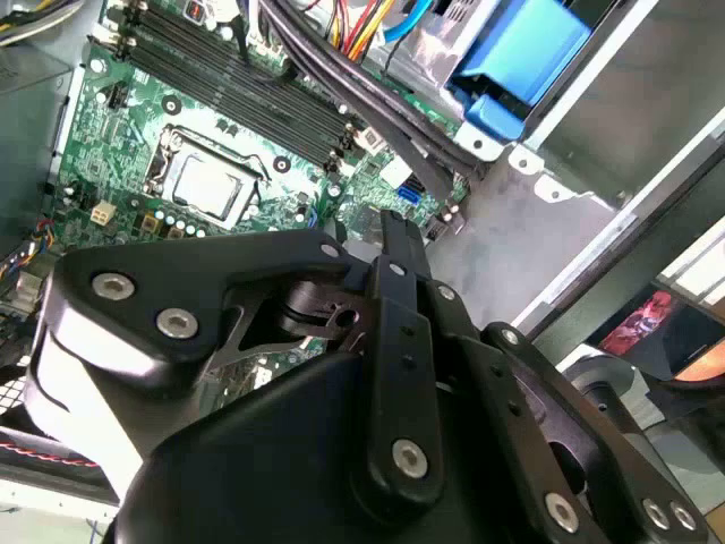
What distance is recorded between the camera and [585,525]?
0.217 feet

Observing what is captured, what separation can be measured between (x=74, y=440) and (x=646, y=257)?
0.579 feet

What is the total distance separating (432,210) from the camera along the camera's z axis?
32.2cm

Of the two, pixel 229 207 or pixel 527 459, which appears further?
pixel 229 207

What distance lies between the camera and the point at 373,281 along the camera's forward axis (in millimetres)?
120

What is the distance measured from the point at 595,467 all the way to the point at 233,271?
0.280 ft

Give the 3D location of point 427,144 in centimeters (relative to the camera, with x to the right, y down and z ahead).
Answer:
(3.1, -5.8, 20.9)

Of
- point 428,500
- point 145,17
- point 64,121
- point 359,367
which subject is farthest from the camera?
point 64,121

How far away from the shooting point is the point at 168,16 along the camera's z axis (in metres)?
0.247

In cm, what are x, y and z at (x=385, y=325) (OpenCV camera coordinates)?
(0.5, 1.2, 9.2)

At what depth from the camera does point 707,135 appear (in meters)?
0.138

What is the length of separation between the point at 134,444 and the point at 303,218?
0.264 meters

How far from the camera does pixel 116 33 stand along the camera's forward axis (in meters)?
0.250

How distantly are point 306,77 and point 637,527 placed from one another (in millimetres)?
262

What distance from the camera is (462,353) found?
10.0 cm

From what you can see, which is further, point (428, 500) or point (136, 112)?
point (136, 112)

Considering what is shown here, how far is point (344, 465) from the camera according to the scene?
67 millimetres

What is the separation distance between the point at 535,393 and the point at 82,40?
0.960ft

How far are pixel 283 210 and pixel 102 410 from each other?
0.843ft

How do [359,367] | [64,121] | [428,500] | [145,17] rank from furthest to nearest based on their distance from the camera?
1. [64,121]
2. [145,17]
3. [359,367]
4. [428,500]

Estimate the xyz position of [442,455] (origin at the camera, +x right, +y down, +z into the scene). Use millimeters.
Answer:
(12, 28, 68)

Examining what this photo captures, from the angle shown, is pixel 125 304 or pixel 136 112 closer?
pixel 125 304

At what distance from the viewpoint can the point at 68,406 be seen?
0.074 metres
